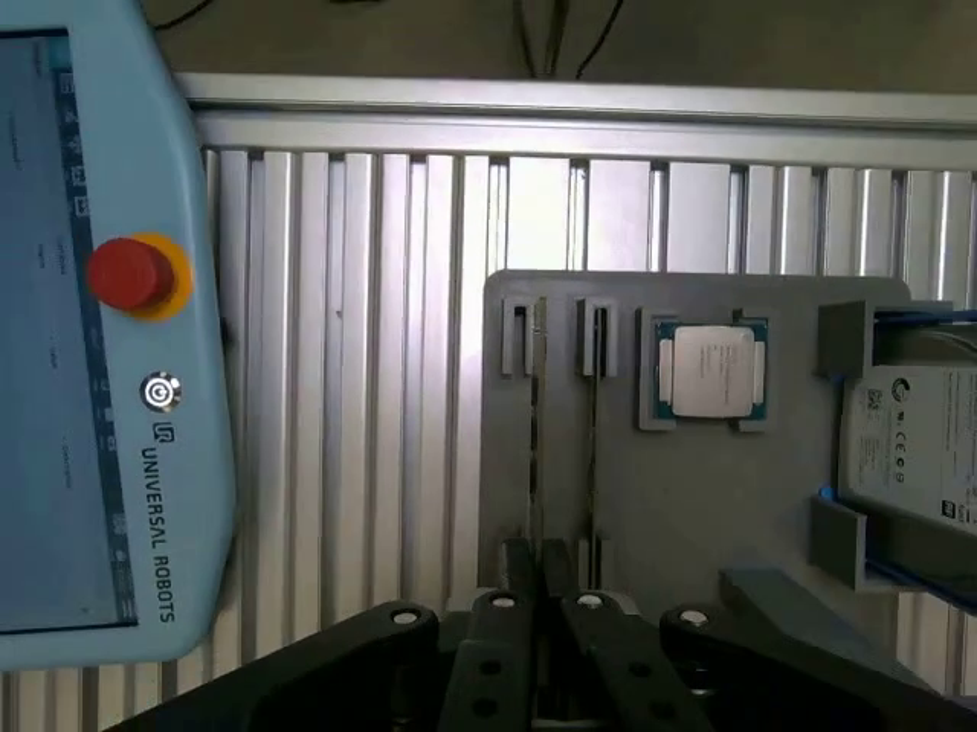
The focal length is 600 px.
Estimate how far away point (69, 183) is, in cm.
25.4
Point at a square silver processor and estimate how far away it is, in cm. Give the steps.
Pixel: (710, 365)
Edges: (658, 371), (764, 371)
Apparent span = 764 - 658 = 106 px
Actual span ≈ 4.9 cm
Distance = focal length × actual span / apparent span = 600 × 4.9 / 106 = 27.7 cm
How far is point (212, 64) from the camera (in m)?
1.155
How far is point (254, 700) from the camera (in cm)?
7.6
